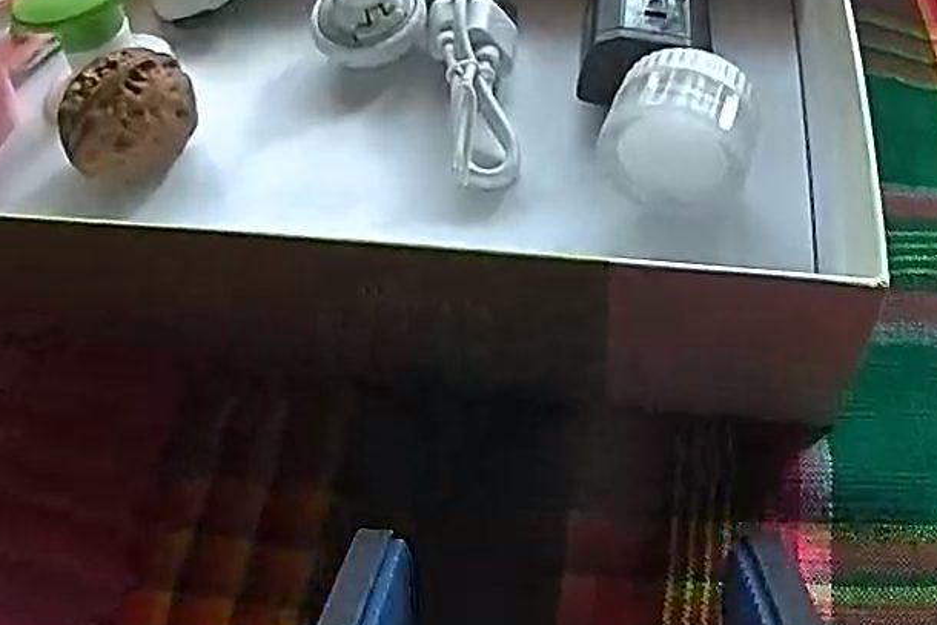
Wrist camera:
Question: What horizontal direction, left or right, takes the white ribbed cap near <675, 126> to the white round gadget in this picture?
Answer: left

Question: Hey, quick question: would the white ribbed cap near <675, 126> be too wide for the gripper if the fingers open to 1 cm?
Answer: yep

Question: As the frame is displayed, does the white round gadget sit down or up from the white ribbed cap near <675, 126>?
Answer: up

